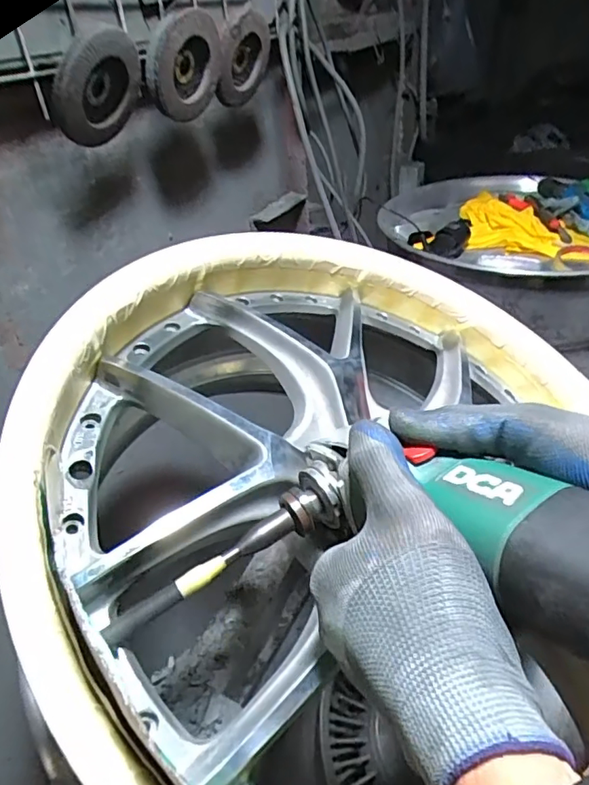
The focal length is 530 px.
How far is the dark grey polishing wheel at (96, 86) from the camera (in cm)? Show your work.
Edges: (97, 26), (97, 146)
Physical span ~ 10.4 cm
Span in the image = 146 - 26 = 120 px
Depth = focal length * physical span / span in the image = 530 * 10.4 / 120 = 45.9 cm
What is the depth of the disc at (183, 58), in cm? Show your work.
Edges: (190, 8), (176, 122)
Physical span ~ 11.6 cm
Span in the image = sqrt((190 - 176)**2 + (122 - 8)**2) = 115 px
Depth = focal length * physical span / span in the image = 530 * 11.6 / 115 = 53.5 cm
